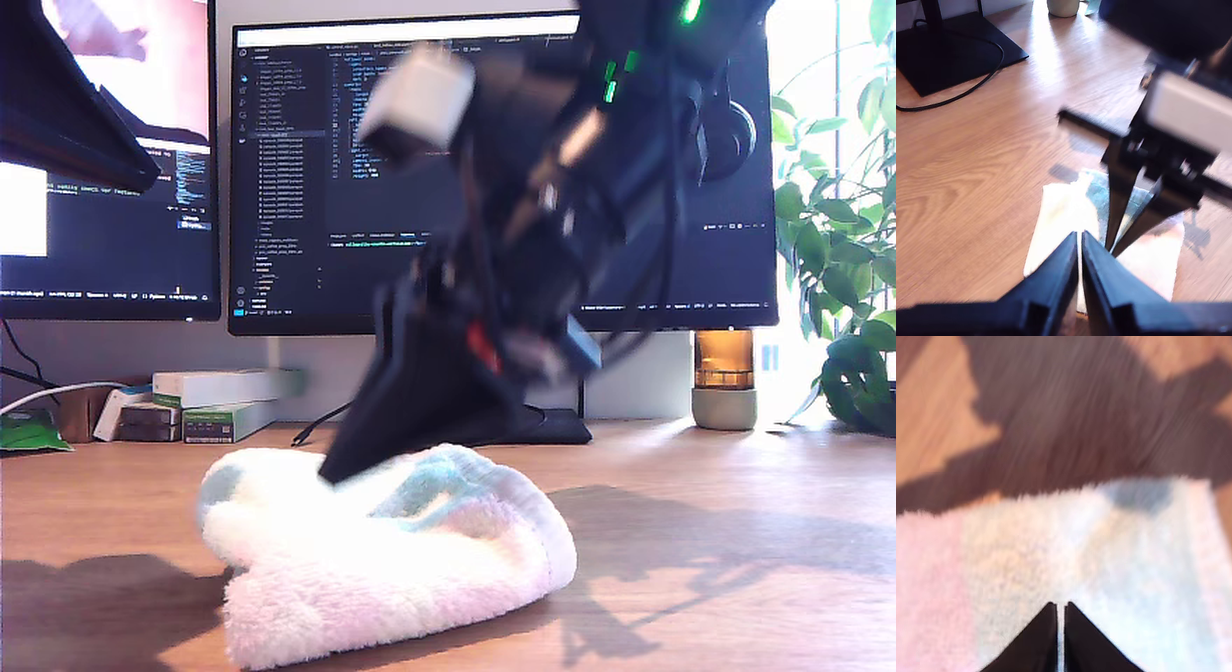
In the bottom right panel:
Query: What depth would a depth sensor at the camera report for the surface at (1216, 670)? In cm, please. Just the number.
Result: 16.9
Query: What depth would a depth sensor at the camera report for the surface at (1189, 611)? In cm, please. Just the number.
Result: 17.7
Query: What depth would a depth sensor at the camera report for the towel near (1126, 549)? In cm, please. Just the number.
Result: 18.6
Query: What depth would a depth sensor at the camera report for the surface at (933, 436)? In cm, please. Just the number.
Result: 19.9
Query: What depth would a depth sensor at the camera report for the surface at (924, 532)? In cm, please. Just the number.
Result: 17.9
